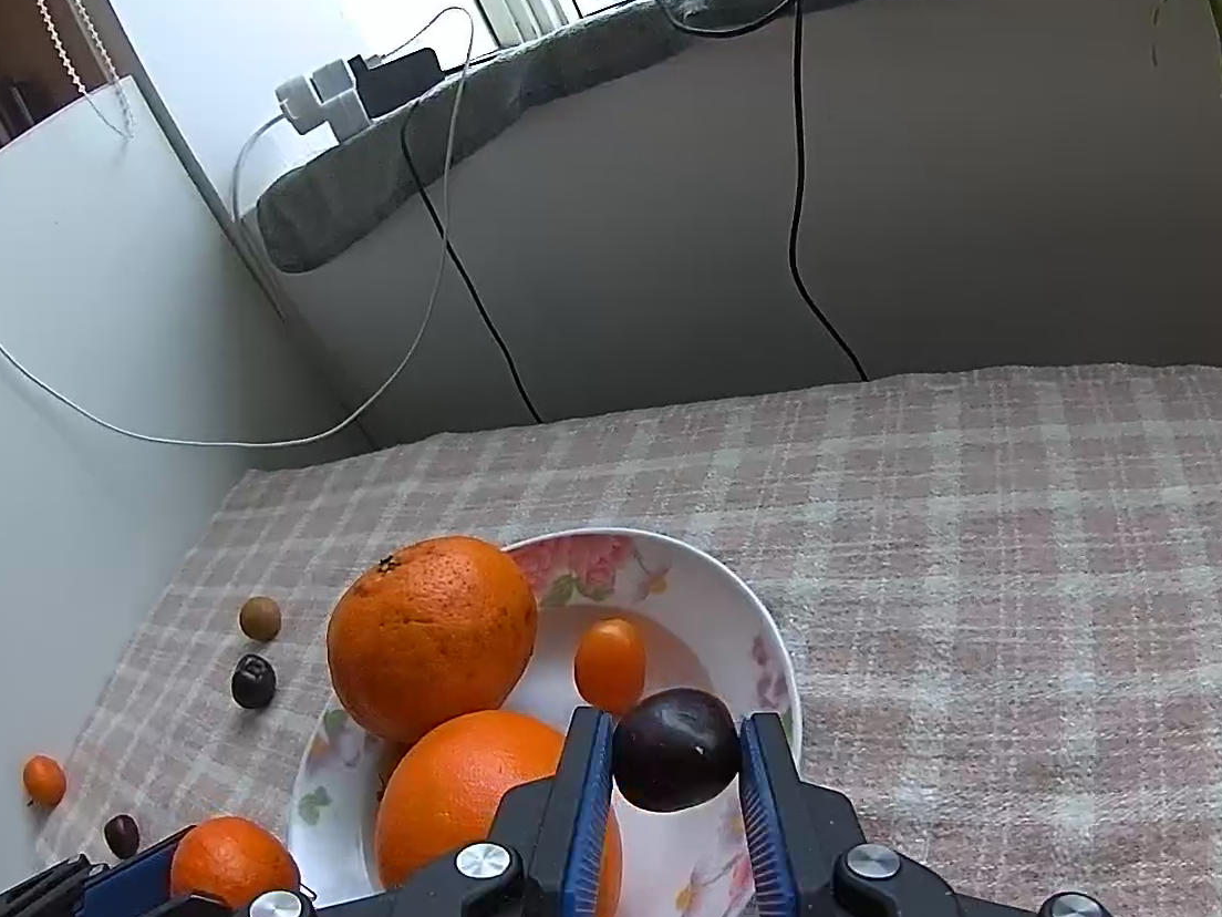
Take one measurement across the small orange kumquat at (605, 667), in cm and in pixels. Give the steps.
True size ≈ 2.3 cm
Edges: (573, 667), (646, 667)
Size in pixels = 646 − 573 = 73 px
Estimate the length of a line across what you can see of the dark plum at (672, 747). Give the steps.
True size ≈ 2.2 cm
Edges: (658, 692), (689, 807)
Size in pixels = √((689 − 658)² + (807 − 692)²) = 119 px
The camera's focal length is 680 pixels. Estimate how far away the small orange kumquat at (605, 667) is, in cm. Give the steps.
Depth = focal length × true size ÷ size in pixels = 680 × 2.3 ÷ 73 = 21.4 cm
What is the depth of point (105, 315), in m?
0.385
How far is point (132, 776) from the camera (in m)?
0.302
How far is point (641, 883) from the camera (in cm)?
17.0
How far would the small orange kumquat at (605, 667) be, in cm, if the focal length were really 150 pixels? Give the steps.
Depth = focal length × true size ÷ size in pixels = 150 × 2.3 ÷ 73 = 4.7 cm
